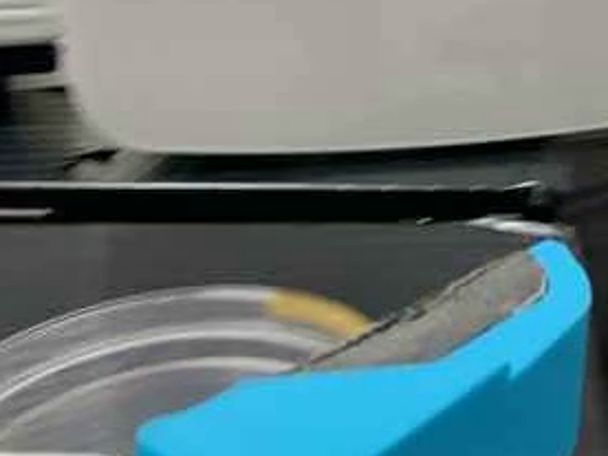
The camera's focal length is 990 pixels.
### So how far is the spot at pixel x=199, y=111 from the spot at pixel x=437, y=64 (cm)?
about 9.9 cm

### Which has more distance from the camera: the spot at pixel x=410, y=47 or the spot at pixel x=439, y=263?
the spot at pixel x=410, y=47

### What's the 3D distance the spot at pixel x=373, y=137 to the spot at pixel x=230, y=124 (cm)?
about 5.9 cm

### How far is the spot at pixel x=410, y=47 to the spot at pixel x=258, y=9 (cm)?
about 6.4 cm

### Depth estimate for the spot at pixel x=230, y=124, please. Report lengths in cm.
about 41.2 cm

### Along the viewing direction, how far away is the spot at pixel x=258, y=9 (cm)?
about 39.4 cm

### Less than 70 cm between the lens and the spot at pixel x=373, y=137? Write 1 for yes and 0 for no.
1

